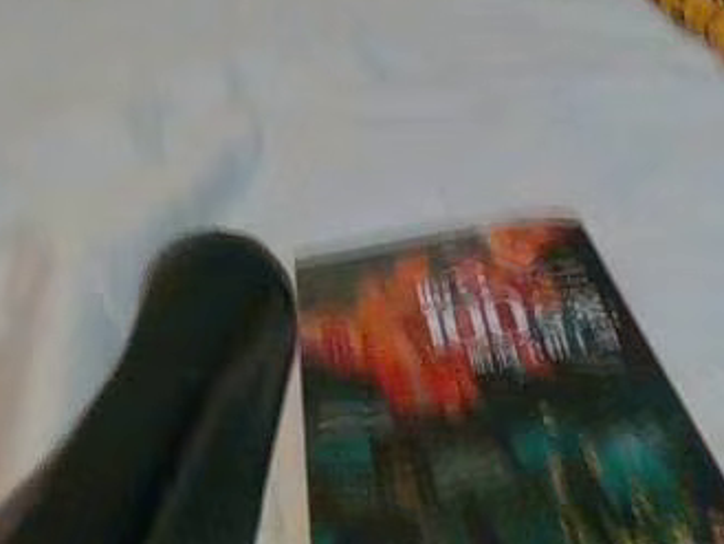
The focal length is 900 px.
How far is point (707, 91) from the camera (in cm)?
58.1
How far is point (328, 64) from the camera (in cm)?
62.8
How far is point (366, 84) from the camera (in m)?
0.598
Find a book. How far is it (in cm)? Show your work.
Position in the image: (502, 423)
Edge pixels: (307, 443), (673, 386)
Size in pixels = sqrt((673 - 307)^2 + (443 - 386)^2) = 370 px
Physical size: about 13.7 cm
Distance from the camera = focal length * physical size / size in pixels = 900 * 13.7 / 370 = 33.3 cm
